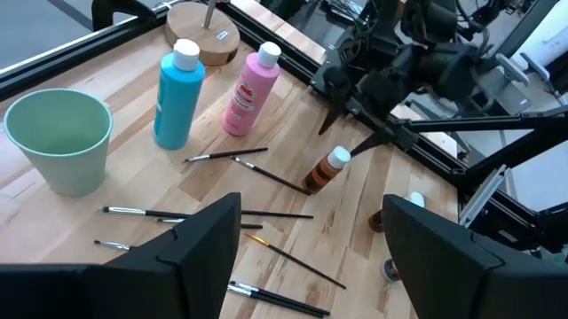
Query: If this photo were mirrored horizontally, would the pink bottle located at (261, 70) appear to the left or right of the green cup?
Result: left
Query: To push the green cup away from the white cap located at (186, 48), which side of the green cup does my hand go on, left or right, from the camera's view?
Result: right
Query: Suppose the image is mirrored so that its left and right trade places. Is the teal bottle located at (182, 74) then on the left or right side?
Result: right
